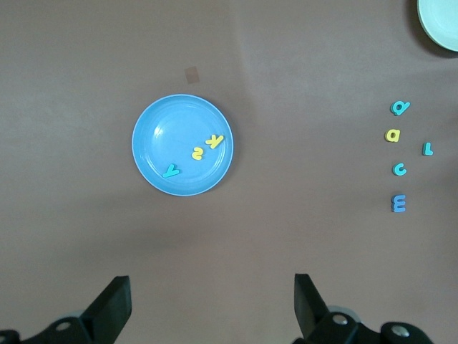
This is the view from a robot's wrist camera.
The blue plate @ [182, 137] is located 0.424 m from the end effector's fingertips.
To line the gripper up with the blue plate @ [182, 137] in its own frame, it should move 0.089 m left and 0.102 m up.
